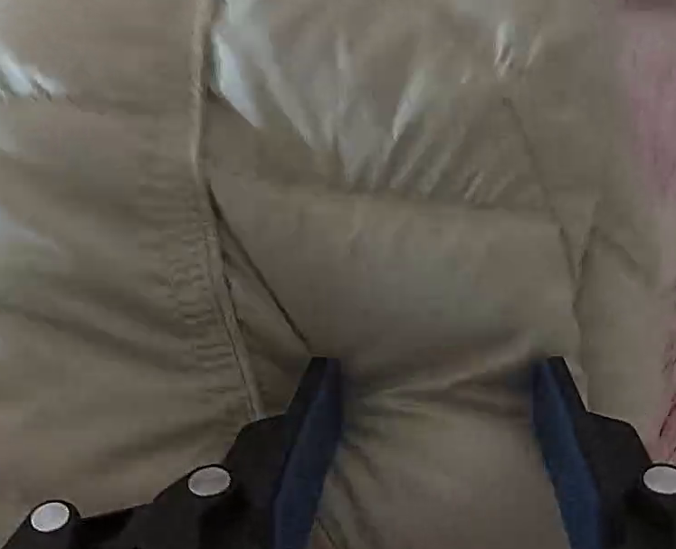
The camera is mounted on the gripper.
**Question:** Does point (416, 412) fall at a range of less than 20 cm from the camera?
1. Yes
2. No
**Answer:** 1

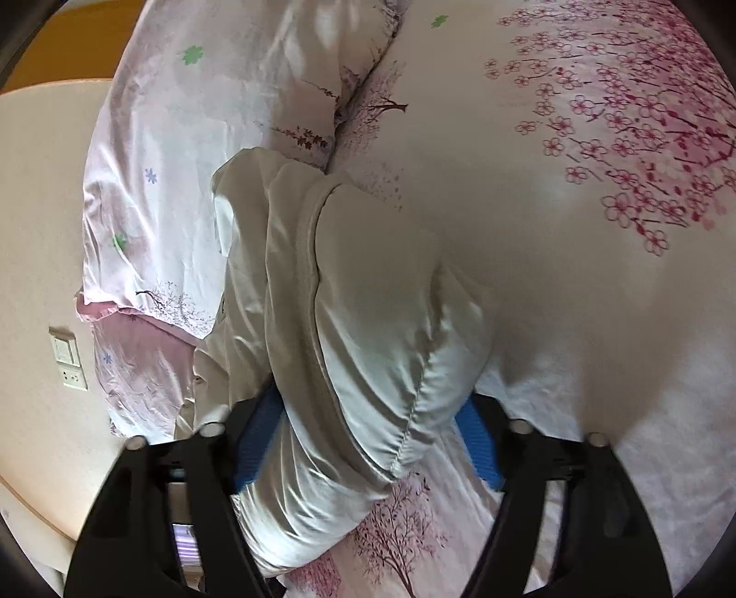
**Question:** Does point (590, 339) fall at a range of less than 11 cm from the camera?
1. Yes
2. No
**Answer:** 1

